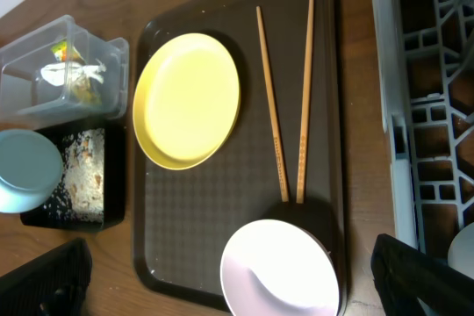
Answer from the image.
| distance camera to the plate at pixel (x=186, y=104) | 399 millimetres. |
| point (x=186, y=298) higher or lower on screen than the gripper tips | Lower. |
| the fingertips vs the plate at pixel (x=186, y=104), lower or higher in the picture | Lower. |
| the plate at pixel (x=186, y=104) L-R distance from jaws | Left 57 millimetres. |
